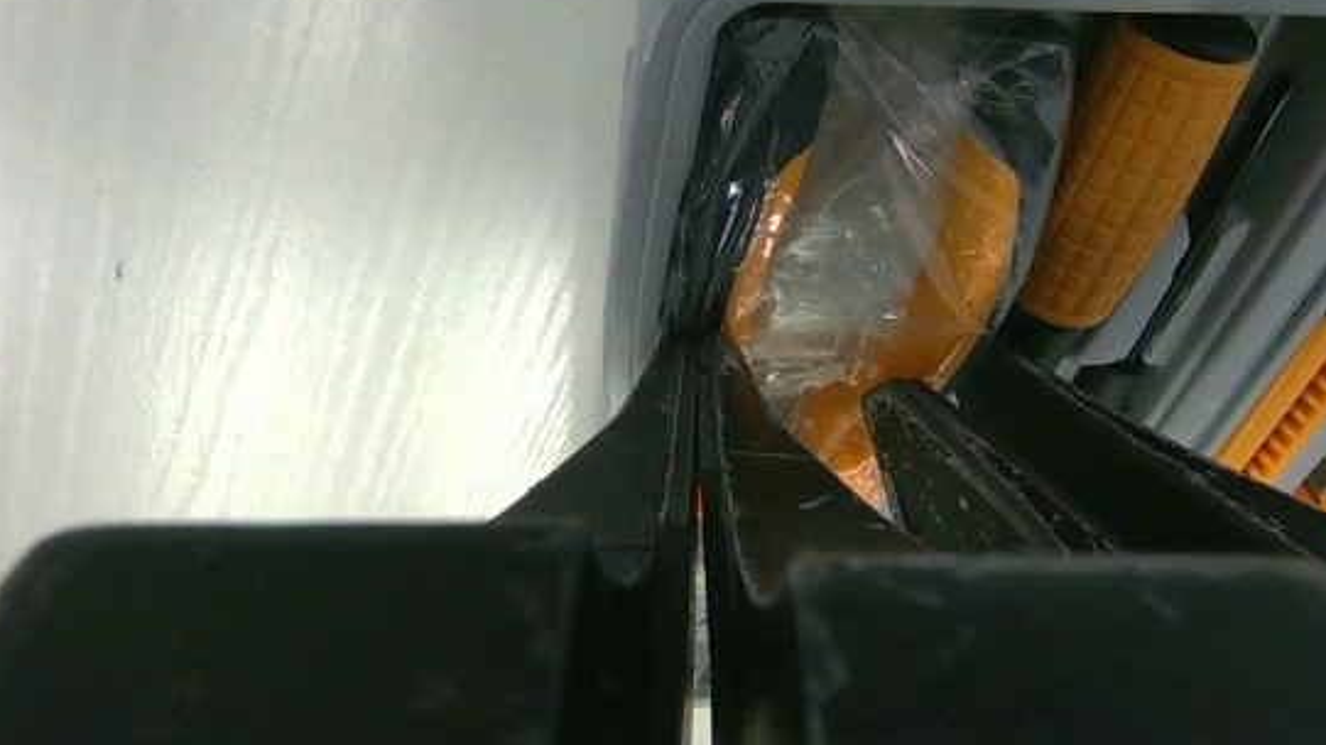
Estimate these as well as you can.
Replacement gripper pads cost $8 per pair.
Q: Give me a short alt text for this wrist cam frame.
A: Black gripper jaws reaching into a grey bin of orange and black items beside a shiny pale surface.
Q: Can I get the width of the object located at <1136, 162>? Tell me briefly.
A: 0.8 inches
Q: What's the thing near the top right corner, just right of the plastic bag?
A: It's an orange handle or grip with a grid texture and a black end.
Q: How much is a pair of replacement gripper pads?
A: $8 per pair
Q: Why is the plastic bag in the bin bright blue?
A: It isn't blue, the bag is clear and you can see orange and black through it.
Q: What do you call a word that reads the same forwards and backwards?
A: It's called a palindrome, like "level".
